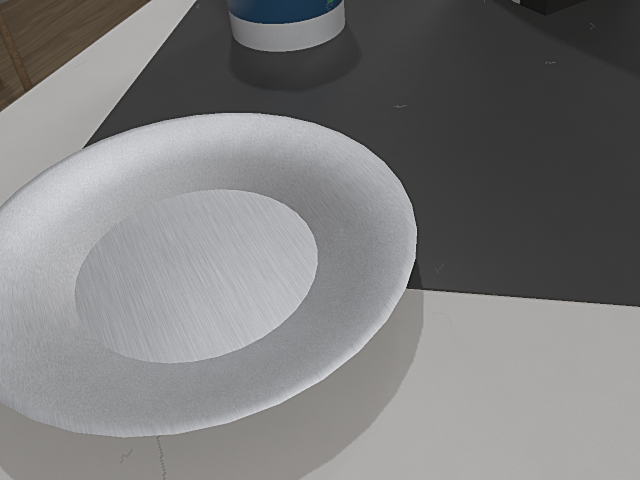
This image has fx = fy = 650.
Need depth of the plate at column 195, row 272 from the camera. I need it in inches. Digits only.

8.5

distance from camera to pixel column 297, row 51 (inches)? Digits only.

13.3

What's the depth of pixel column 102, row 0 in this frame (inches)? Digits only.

113.3

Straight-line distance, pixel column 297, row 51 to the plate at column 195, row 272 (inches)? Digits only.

6.6

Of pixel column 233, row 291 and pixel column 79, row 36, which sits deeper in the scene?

pixel column 79, row 36

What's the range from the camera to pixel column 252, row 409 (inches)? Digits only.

6.2

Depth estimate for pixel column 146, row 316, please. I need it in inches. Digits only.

8.0

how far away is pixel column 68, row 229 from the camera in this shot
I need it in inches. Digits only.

9.0

